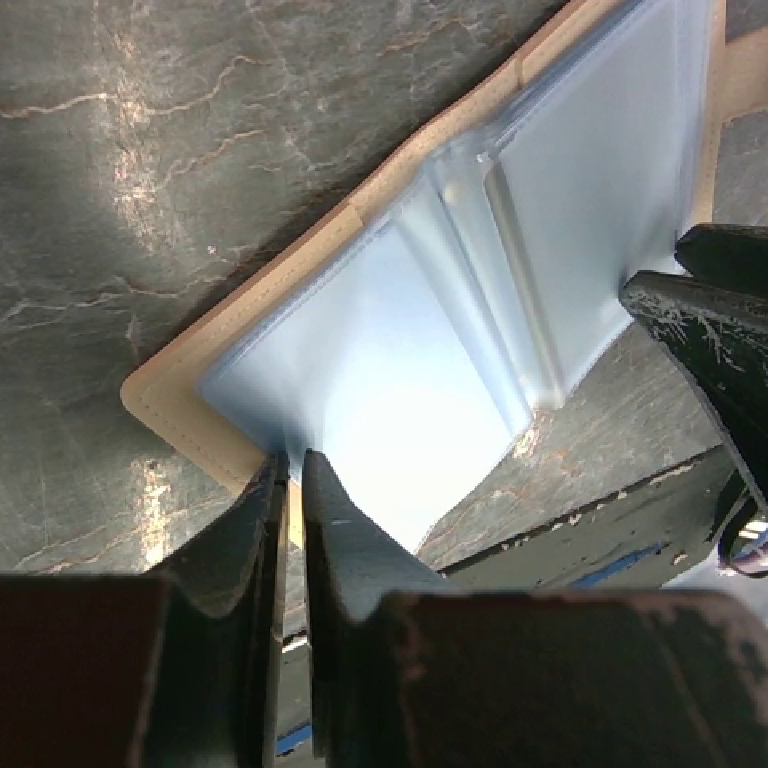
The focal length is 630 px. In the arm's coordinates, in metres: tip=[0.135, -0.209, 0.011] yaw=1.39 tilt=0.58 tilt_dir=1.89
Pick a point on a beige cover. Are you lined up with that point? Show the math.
Beige cover: pixel (756, 71)
Where the gripper would land: (288, 463)
Error right in the picture ≈ 0.138 m
Error up in the picture ≈ 0.077 m
Picture right, in the arm's axes = (cos(yaw), sin(yaw)) = (cos(1.39), sin(1.39)) = (0.180, 0.984)
Picture up, in the arm's axes = (-sin(yaw), cos(yaw)) = (-0.984, 0.180)
Move = error right × picture right + error up × picture up = 0.138 × (0.180, 0.984) + 0.077 × (-0.984, 0.180) = (-0.051, 0.150) m
Goal = tip + move = (0.135, -0.209) + (-0.051, 0.150) = (0.084, -0.059) m
Distance to move = √((-0.051)² + 0.150²) = 0.158 m
Lined up (within 0.02 m)? 0.158 ≥ 0.02, so no
